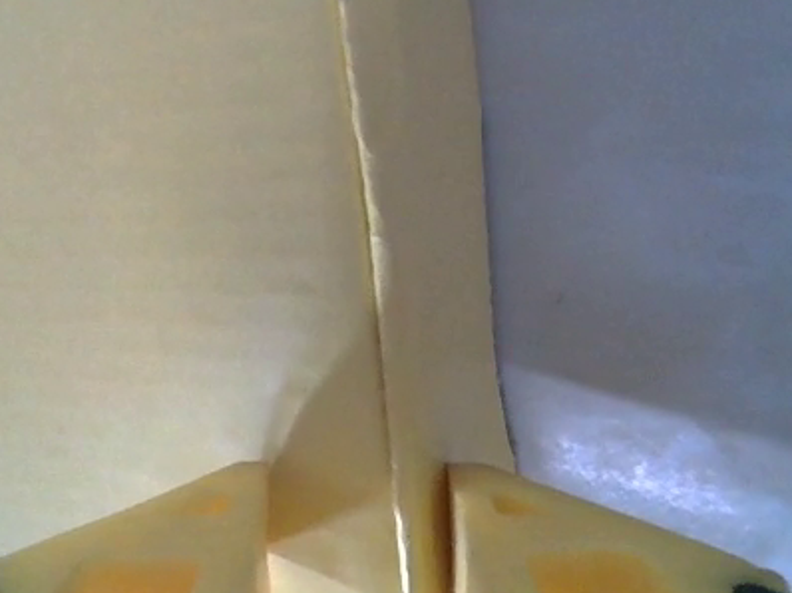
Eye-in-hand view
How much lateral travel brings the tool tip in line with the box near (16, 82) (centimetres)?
left 4.8 centimetres
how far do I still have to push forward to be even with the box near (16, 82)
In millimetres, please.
38 millimetres
